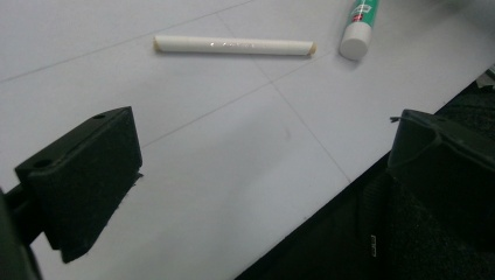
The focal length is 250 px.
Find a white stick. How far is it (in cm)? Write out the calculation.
Position in the image: (181, 43)
Opposite edges: (154, 43), (315, 49)
Apparent size = sqrt((315 - 154)^2 + (49 - 43)^2) = 161 px
Real size: about 14.5 cm
Depth = focal length * real size / apparent size = 250 * 14.5 / 161 = 22.5 cm
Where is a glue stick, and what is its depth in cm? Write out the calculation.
Position in the image: (356, 39)
Opposite edges: (348, 25), (371, 31)
Apparent size = sqrt((371 - 348)^2 + (31 - 25)^2) = 24 px
Real size: about 2.2 cm
Depth = focal length * real size / apparent size = 250 * 2.2 / 24 = 22.9 cm
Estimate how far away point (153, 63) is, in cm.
20.8
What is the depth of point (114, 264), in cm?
14.7
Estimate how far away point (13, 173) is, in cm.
15.5
